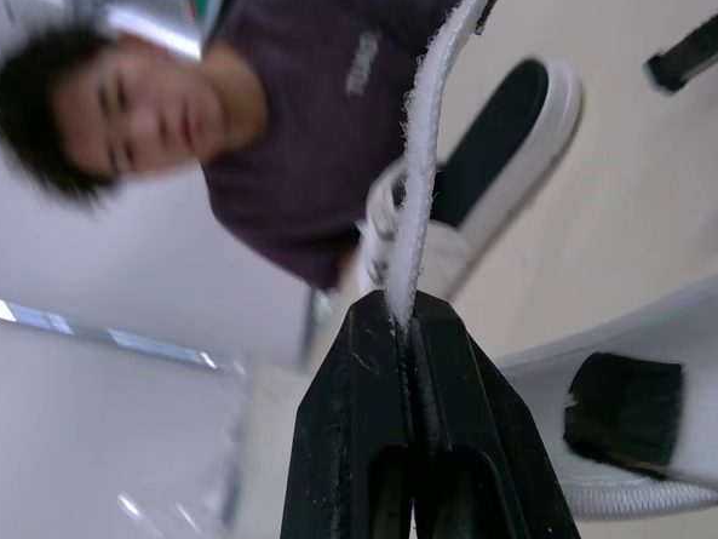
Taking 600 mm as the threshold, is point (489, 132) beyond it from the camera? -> no
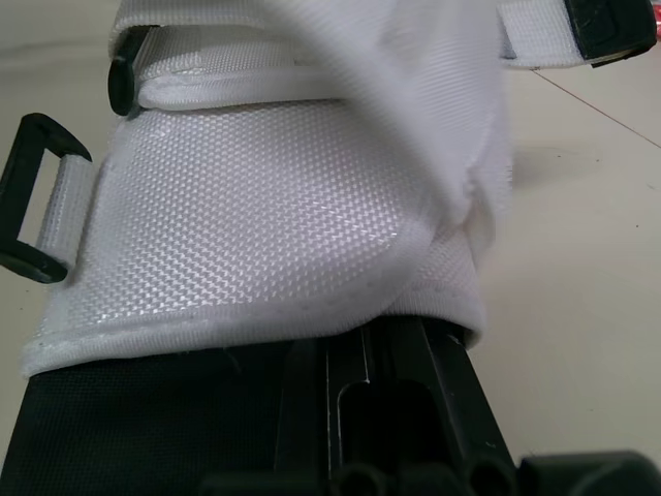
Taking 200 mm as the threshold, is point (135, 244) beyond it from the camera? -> no
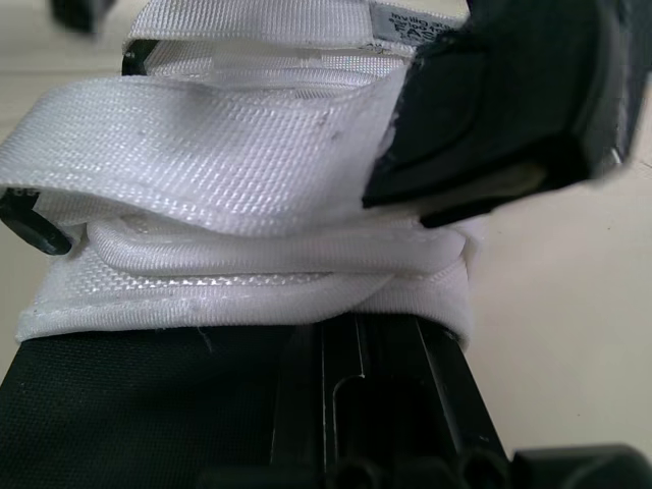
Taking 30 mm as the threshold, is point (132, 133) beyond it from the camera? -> yes
